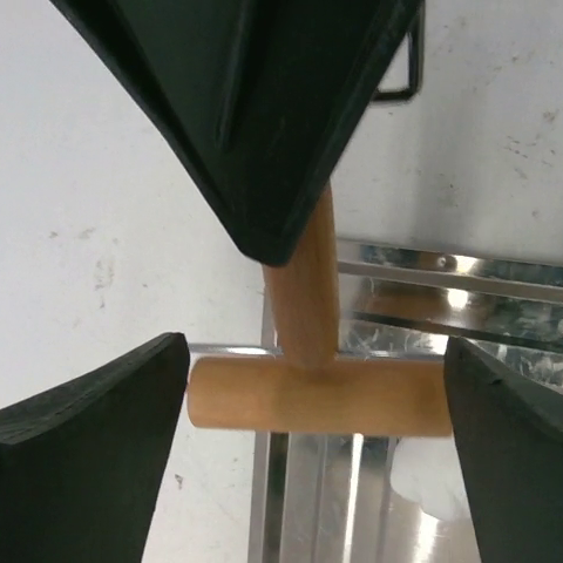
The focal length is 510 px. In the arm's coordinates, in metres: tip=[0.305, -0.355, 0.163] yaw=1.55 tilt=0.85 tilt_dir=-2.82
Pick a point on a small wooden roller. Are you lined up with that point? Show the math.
Small wooden roller: pixel (314, 392)
Going straight down, the gripper lands at: (333, 335)
Offset right in the image ≈ -0.012 m
Offset up in the image ≈ -0.023 m
Image right, in the arm's axes = (cos(yaw), sin(yaw)) = (cos(1.55), sin(1.55)) = (0.021, 1.000)
Image up, in the arm's axes = (-sin(yaw), cos(yaw)) = (-1.000, 0.021)
Move = offset right · image right + offset up · image up = -0.012 · (0.021, 1.000) + (-0.023) · (-1.000, 0.021) = (0.023, -0.012) m
New position = tip + move = (0.305, -0.355) + (0.023, -0.012) = (0.328, -0.367) m
Distance to move = √(0.023² + (-0.012)²) = 0.026 m
Lined up (within 0.02 m)? 0.026 ≥ 0.02, so no
